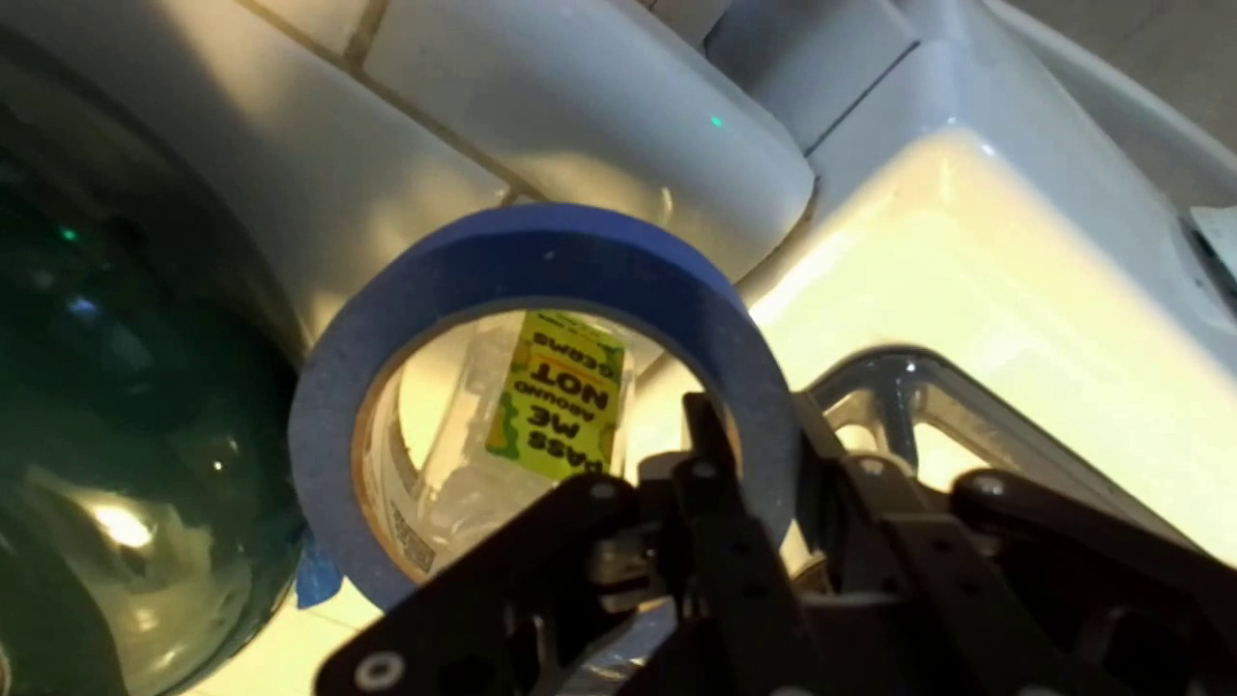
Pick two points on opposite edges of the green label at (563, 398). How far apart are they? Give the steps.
Actual size ≈ 2.9 cm
Edge pixels: (504, 380), (619, 415)
Size in pixels = √((619 − 504)² + (415 − 380)²) = 120 px
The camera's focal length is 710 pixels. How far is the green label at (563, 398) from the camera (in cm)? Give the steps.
Distance = focal length × actual size / size in pixels = 710 × 2.9 / 120 = 17.2 cm
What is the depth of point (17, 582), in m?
0.137
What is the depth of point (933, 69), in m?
0.170
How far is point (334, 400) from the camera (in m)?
0.136
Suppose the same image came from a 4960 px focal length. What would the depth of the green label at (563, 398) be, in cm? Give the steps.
Distance = focal length × actual size / size in pixels = 4960 × 2.9 / 120 = 119.9 cm
